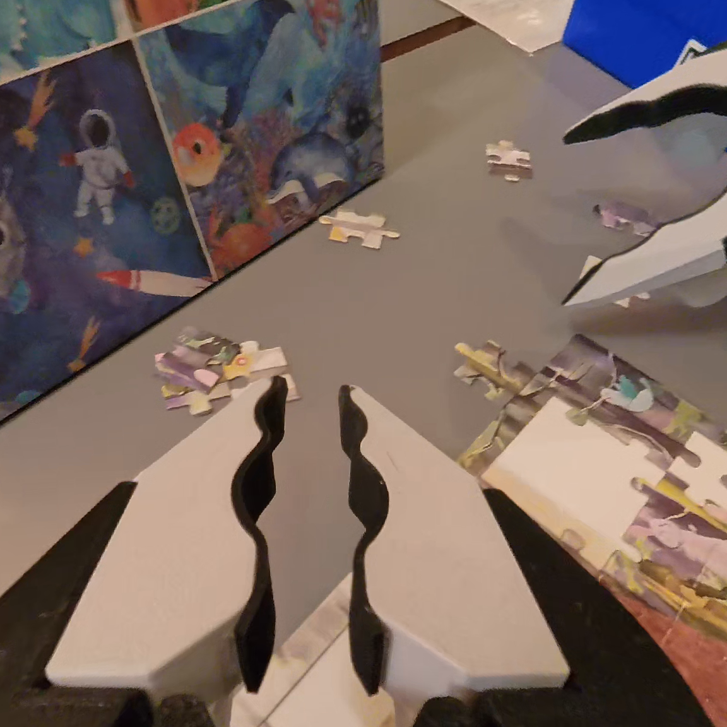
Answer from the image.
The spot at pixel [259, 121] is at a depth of 27.8 cm.
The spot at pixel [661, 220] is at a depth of 38.4 cm.
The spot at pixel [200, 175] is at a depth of 26.0 cm.
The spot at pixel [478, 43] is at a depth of 51.8 cm.
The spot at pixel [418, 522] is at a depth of 8.5 cm.
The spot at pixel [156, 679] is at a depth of 5.6 cm.
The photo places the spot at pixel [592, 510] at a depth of 23.3 cm.
